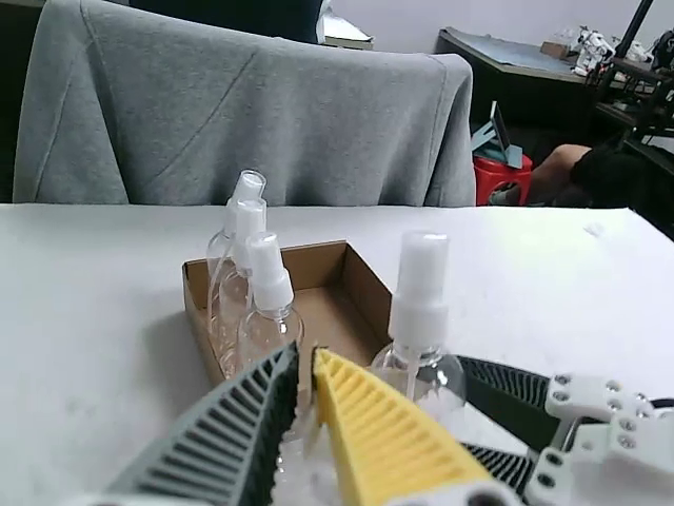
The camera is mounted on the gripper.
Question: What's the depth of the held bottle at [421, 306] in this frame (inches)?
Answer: Around 7.8 inches

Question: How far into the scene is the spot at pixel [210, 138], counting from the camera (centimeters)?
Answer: Around 56.0 centimeters

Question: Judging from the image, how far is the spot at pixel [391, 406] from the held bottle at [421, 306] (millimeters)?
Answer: Around 99 millimeters

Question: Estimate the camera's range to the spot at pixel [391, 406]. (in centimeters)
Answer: Around 10.2 centimeters

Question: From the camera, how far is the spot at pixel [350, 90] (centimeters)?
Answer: Around 56.3 centimeters

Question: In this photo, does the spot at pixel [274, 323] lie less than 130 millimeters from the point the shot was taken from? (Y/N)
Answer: N

